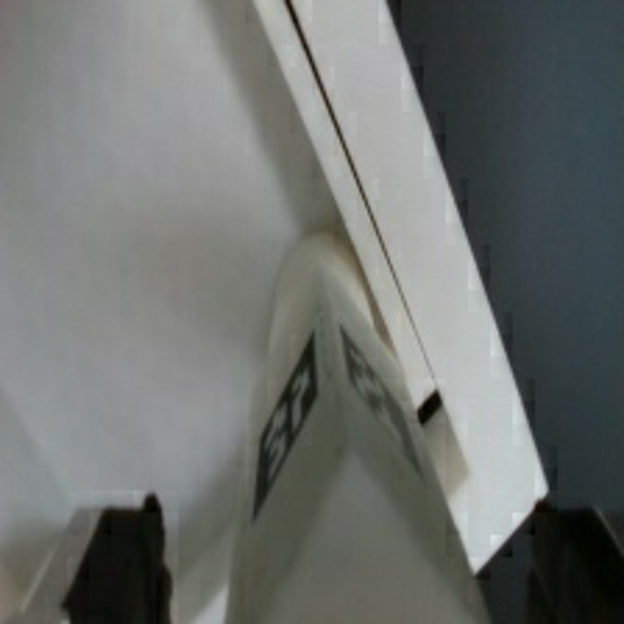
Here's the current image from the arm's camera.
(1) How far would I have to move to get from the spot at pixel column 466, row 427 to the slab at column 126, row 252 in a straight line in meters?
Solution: 0.121 m.
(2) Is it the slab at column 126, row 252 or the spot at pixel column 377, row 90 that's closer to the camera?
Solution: The spot at pixel column 377, row 90.
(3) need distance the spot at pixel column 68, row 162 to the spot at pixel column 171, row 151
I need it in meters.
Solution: 0.035 m.
